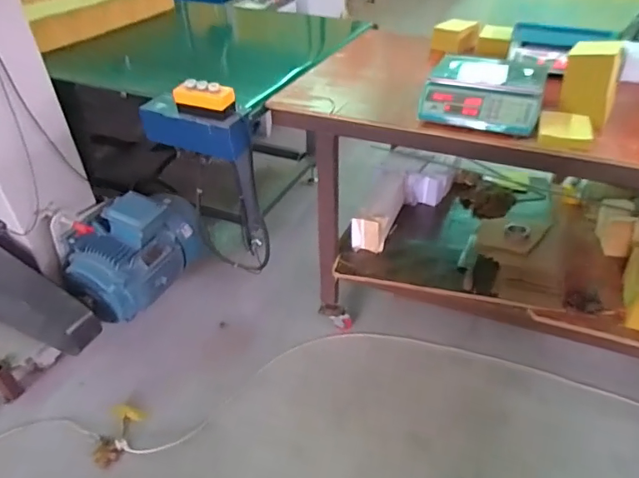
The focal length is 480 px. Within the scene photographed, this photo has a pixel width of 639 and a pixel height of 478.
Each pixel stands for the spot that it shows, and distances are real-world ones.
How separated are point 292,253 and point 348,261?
517 millimetres

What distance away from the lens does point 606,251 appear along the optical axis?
5.387 feet

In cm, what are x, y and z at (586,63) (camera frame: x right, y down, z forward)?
(66.3, -43.6, 116.6)

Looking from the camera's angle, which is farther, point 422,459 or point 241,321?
point 241,321

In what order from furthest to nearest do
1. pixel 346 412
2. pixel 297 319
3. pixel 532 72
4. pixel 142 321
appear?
1. pixel 297 319
2. pixel 142 321
3. pixel 346 412
4. pixel 532 72

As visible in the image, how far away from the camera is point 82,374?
1.697 metres

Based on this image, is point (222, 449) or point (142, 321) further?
point (142, 321)

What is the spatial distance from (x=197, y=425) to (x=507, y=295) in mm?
1047

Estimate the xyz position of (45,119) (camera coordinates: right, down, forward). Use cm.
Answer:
(-85.7, -37.5, 152.5)

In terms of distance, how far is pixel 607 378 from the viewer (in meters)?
1.384

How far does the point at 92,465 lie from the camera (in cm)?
143.2

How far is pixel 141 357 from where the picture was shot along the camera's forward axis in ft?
5.926

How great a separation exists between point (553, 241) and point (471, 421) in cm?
60.1

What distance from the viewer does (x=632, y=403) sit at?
1334 mm

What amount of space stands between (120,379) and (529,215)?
1.646 meters

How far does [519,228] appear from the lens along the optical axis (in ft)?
4.956

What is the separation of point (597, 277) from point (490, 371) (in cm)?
49.0

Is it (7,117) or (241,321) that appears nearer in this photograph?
(7,117)

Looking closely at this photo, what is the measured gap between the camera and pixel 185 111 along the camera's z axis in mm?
1310

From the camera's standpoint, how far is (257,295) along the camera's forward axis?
6.563ft

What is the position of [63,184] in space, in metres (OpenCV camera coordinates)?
(-0.848, -0.182, 1.618)

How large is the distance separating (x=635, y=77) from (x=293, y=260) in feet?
4.665

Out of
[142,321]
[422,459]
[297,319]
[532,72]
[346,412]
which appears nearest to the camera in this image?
[532,72]
